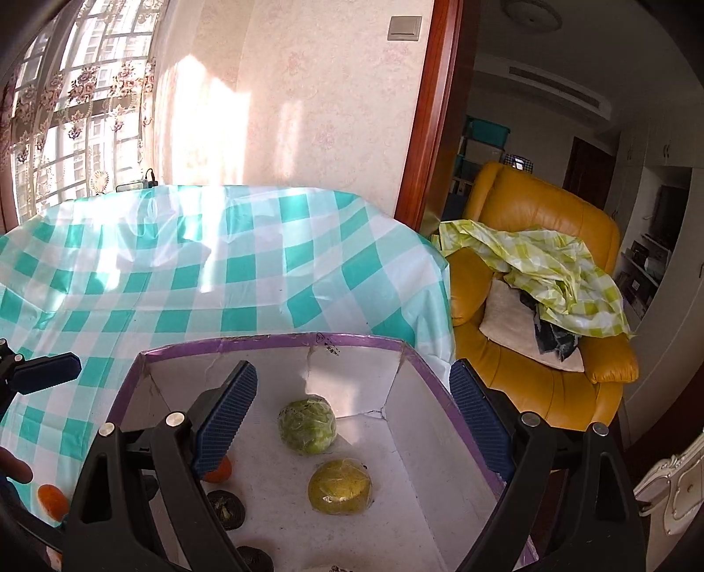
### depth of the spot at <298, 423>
23.1 cm

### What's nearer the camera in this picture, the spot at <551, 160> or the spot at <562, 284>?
The spot at <562, 284>

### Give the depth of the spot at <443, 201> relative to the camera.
80.6 cm

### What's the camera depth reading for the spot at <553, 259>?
76.4 cm

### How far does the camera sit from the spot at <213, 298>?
41.8 cm

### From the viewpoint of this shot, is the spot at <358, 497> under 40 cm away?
Yes

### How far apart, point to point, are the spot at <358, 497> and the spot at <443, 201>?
82.8 cm

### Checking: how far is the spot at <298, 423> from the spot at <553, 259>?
95.5 cm

